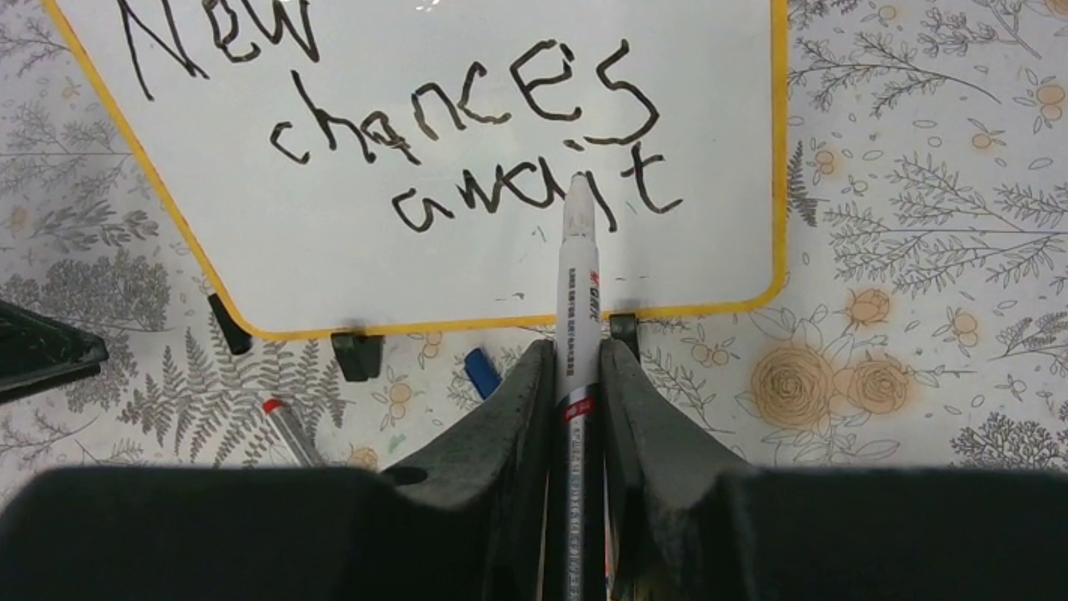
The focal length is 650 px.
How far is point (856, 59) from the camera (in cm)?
36.0
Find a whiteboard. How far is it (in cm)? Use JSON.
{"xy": [511, 47], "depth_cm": 26.0}
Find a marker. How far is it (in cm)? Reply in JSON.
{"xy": [568, 520], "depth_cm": 10.9}
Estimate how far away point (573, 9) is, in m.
0.248
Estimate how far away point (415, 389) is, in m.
0.368
